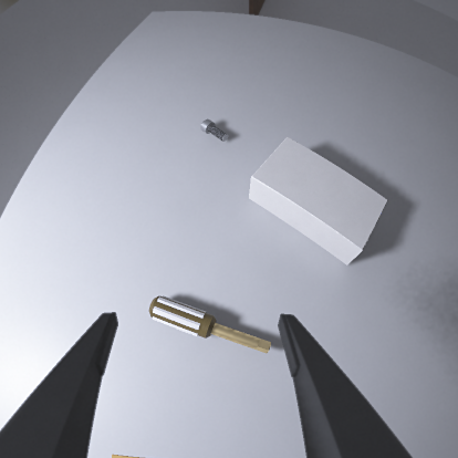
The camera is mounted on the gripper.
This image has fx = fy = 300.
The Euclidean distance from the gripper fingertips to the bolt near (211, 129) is 25.6 centimeters.
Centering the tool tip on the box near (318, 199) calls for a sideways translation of 10.1 centimeters right.
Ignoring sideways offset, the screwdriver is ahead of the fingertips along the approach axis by 8.2 centimeters.
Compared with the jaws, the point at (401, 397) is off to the right.
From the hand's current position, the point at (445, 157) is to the right.
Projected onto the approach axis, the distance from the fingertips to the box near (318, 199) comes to 14.4 centimeters.
